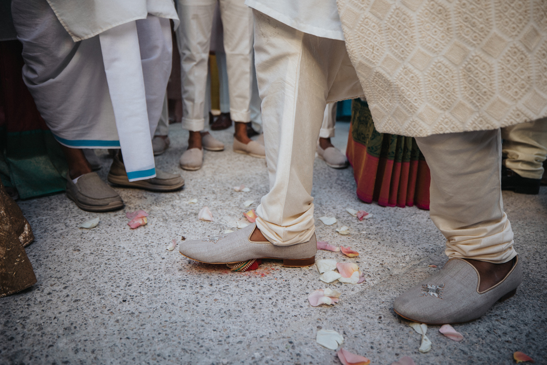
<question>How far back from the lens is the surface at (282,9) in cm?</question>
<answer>75.0</answer>
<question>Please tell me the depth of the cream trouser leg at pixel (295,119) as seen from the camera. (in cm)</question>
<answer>80.8</answer>
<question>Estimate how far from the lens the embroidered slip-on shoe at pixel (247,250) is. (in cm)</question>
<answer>92.1</answer>
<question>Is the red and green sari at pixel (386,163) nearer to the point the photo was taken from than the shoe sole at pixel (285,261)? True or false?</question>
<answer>false</answer>
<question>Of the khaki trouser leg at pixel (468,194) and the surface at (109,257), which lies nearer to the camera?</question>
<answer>khaki trouser leg at pixel (468,194)</answer>
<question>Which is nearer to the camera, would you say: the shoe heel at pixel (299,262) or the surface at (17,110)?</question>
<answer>shoe heel at pixel (299,262)</answer>
